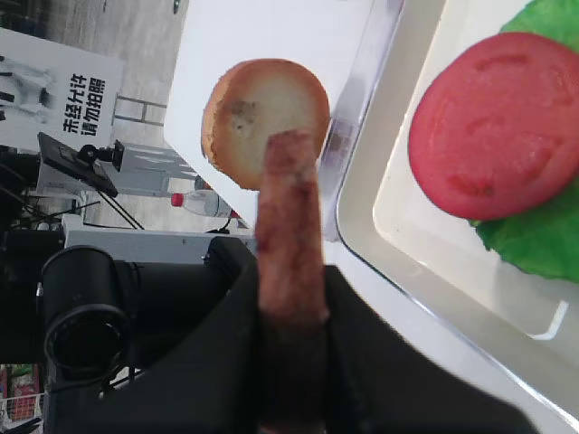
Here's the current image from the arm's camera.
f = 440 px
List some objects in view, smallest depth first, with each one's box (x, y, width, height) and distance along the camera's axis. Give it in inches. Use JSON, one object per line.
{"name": "green lettuce leaf", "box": [470, 0, 109, 283], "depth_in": 7.0}
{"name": "red tomato slice", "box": [409, 33, 170, 187], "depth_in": 7.6}
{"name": "white plastic tray", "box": [337, 0, 242, 429], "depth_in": 7.9}
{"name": "bread bun", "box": [202, 59, 127, 131], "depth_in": 11.6}
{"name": "white plastic tray", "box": [164, 0, 226, 227], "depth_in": 14.4}
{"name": "black monitor", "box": [38, 132, 80, 65], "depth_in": 42.9}
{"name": "plastic bottle", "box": [171, 189, 64, 29], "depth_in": 43.7}
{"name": "white sign", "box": [0, 29, 123, 122], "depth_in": 108.2}

